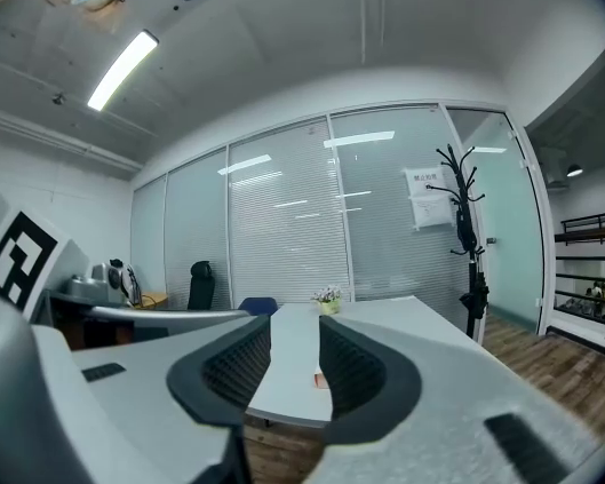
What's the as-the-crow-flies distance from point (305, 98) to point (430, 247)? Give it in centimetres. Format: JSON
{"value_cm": 175}

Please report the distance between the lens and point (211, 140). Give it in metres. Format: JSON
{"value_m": 1.70}

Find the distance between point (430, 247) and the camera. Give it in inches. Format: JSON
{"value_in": 44}

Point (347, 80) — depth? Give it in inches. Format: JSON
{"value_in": 51}

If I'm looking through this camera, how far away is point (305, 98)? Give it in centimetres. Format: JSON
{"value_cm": 141}

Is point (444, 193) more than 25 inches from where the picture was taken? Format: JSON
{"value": true}

